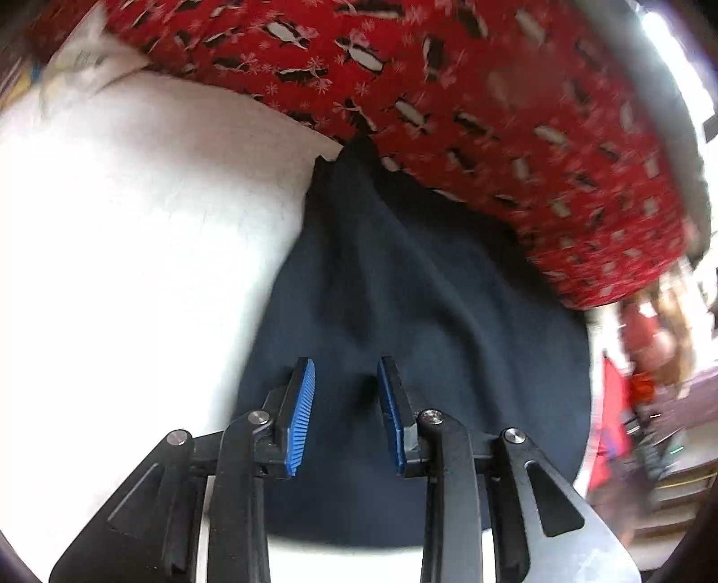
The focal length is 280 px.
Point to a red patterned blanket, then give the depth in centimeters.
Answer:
(494, 90), 18.5 centimeters

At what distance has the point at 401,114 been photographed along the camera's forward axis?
0.24 m

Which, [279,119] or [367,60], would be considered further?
[279,119]

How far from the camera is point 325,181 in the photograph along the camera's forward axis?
25.2cm

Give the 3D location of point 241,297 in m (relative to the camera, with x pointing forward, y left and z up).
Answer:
(0.198, 0.084, 0.000)

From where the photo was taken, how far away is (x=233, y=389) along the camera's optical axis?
175mm

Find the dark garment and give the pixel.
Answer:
(404, 287)

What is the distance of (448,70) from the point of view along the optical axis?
0.602 ft

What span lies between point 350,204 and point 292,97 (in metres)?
0.16

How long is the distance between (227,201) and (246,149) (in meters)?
0.07

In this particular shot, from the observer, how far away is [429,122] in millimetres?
241

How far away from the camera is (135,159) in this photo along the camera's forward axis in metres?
0.18

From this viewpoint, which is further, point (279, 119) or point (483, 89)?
point (279, 119)

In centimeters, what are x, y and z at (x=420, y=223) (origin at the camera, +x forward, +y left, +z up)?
(28.1, -7.2, 7.9)

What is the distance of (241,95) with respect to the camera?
256mm

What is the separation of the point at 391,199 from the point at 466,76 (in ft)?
0.52

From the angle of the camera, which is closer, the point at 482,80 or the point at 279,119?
the point at 482,80

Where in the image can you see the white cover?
(135,251)

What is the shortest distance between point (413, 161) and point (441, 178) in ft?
0.13

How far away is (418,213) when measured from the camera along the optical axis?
28.6cm
